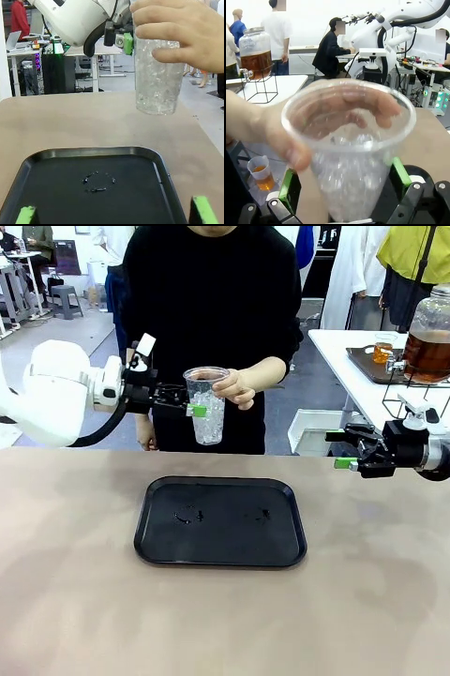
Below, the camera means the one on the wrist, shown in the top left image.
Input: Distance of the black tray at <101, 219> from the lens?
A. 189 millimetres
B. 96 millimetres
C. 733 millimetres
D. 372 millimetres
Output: D
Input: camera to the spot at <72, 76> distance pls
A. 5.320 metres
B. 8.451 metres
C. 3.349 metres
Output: C
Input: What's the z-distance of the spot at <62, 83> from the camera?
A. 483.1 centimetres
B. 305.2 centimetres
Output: B
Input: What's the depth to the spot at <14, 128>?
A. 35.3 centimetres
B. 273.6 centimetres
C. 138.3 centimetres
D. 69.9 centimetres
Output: D
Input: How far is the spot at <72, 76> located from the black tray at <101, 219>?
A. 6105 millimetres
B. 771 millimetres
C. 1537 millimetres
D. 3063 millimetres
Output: D
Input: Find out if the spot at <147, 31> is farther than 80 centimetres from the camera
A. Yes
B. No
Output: B
